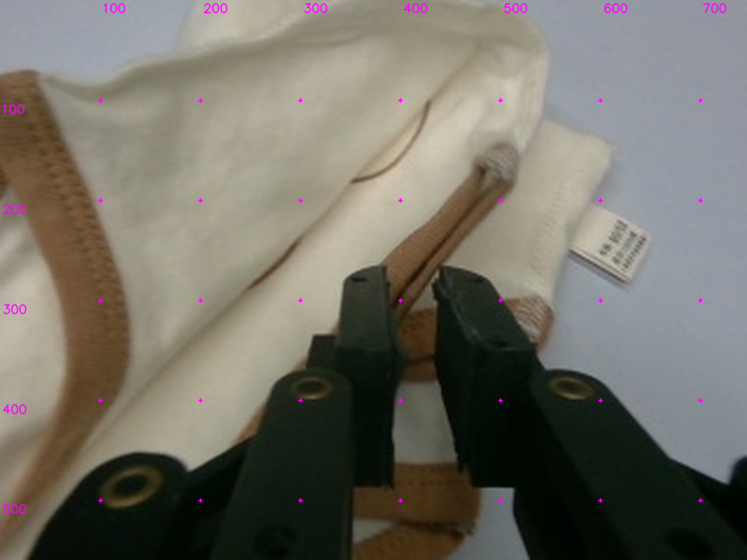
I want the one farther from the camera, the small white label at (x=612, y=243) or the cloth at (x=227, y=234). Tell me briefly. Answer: Farther: the small white label
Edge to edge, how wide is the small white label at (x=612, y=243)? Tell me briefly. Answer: Somewhere near 1.9 centimetres.
